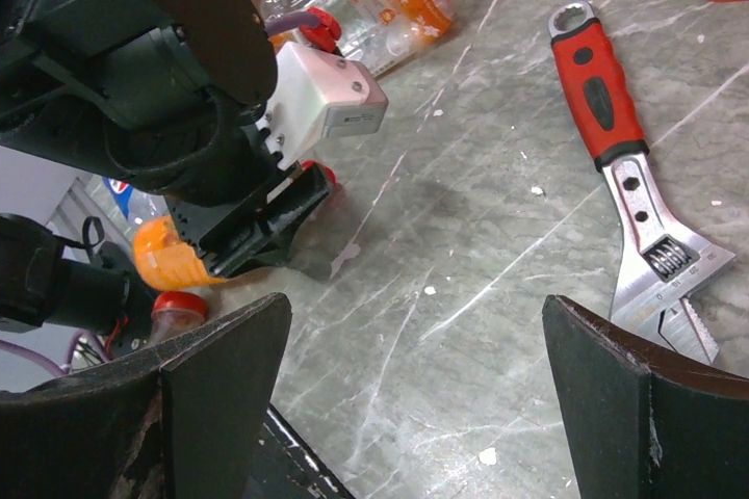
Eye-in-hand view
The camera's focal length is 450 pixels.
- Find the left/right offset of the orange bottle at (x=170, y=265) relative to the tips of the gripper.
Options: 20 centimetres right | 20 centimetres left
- 20 centimetres left
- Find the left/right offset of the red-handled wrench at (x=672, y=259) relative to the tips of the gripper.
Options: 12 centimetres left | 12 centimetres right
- 12 centimetres right
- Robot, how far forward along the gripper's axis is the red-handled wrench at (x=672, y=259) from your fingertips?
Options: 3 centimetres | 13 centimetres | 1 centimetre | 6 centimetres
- 6 centimetres
